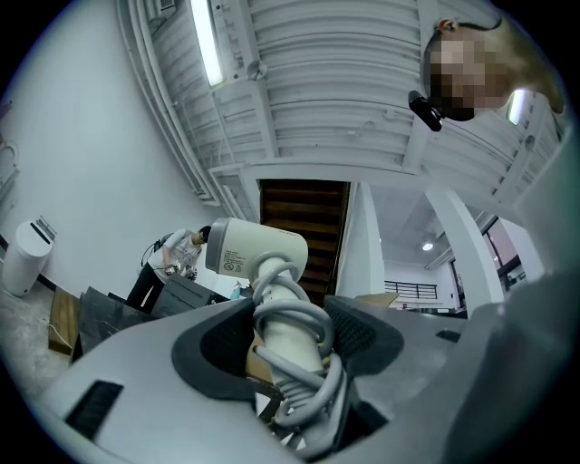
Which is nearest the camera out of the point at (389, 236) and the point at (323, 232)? point at (323, 232)
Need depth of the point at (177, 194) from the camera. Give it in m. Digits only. 1.94
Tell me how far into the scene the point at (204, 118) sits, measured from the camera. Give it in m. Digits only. 1.47
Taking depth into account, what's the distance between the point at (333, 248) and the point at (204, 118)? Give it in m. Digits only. 2.79
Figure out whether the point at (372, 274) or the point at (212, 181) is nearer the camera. point at (372, 274)
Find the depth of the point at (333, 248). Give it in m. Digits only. 2.06
